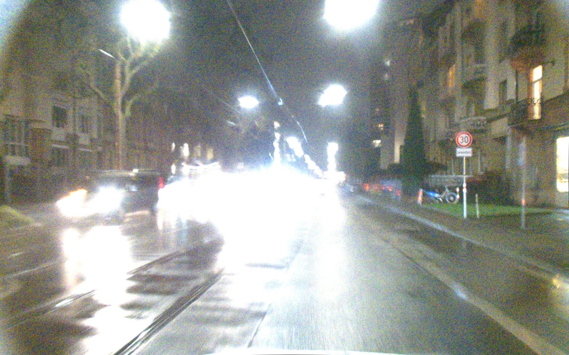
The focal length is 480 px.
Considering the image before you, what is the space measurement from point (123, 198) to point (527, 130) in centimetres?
2136

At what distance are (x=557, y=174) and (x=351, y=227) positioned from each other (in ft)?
41.0

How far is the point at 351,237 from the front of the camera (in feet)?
44.9

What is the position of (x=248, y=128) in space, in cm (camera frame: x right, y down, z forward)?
(-447, -486, 5316)

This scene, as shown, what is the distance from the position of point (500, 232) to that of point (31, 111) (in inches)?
1269

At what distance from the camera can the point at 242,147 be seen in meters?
54.9

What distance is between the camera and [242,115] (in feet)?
179

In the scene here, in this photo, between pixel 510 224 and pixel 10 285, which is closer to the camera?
pixel 10 285

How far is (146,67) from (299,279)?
68.6 feet

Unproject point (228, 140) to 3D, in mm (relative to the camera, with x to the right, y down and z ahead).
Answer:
(-6058, -3198, 47312)

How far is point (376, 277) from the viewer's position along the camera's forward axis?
807 centimetres

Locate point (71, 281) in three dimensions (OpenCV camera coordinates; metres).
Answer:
(-3.30, 1.55, 7.26)

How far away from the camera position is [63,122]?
125 ft

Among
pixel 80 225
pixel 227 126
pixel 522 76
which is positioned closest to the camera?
pixel 80 225

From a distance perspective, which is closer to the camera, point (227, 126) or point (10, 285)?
point (10, 285)

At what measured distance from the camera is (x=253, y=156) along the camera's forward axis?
73580 millimetres

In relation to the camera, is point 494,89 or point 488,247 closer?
point 488,247

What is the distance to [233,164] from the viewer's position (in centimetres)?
5604

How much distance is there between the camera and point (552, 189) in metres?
23.4

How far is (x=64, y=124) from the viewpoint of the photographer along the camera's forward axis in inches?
1510

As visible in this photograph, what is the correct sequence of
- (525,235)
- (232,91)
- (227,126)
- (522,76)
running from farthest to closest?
1. (227,126)
2. (232,91)
3. (522,76)
4. (525,235)

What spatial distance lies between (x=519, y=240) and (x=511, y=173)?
1637 cm

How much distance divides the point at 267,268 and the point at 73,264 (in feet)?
12.0
